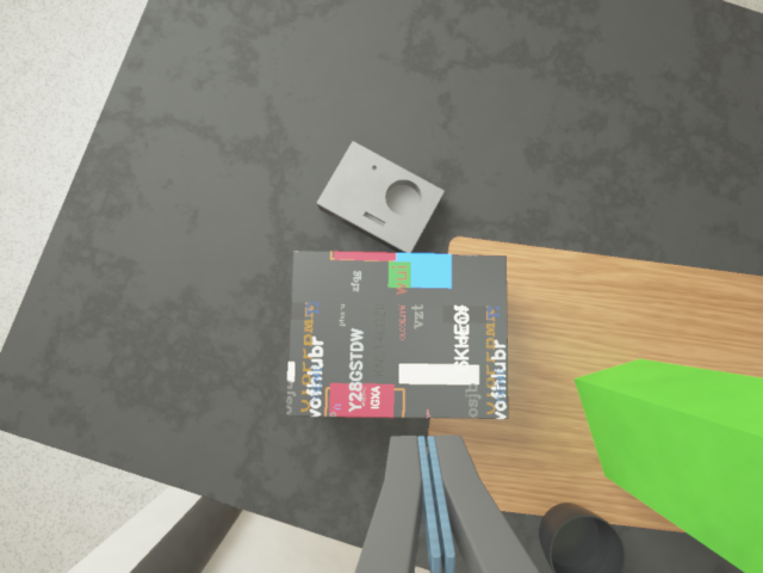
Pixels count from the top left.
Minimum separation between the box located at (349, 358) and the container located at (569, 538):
4.3 in
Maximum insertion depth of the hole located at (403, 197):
0.5 in
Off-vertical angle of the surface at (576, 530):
90 degrees
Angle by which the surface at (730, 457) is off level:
90 degrees
